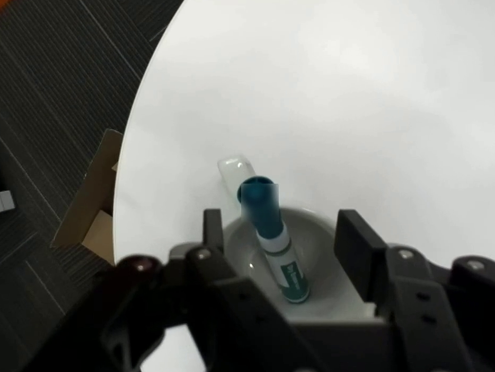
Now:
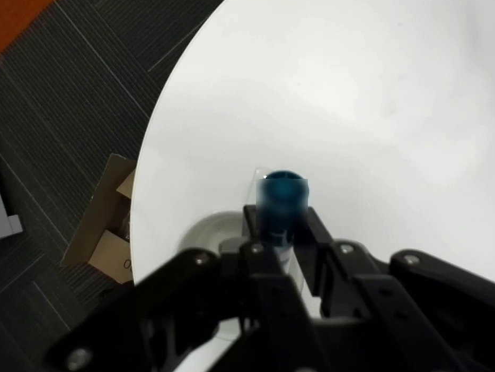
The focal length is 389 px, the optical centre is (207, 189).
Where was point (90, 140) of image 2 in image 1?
[87, 114]
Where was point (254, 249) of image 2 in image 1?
on the gripper
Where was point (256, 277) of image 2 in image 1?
on the gripper
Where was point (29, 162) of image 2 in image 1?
[22, 135]
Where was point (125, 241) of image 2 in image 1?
hidden
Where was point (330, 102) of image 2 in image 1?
[361, 67]
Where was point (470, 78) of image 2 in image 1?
out of view
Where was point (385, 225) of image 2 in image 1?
[421, 222]
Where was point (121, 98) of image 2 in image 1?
[120, 70]
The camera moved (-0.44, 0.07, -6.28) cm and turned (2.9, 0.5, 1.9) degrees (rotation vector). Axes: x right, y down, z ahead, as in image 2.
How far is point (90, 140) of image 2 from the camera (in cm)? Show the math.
In image 1: (87, 114)
Lens distortion: small
Without the rotation = (87, 114) rotated by (-2.9, -0.5, -1.9) degrees = (82, 138)
Disparity in x = 82 - 90 = -8 px, too small to triangulate
Depth by eye ~ 113.4 cm
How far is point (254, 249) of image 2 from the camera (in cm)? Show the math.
In image 1: it moves with the camera, so can't triangulate
Depth by eye ~ 12.7 cm
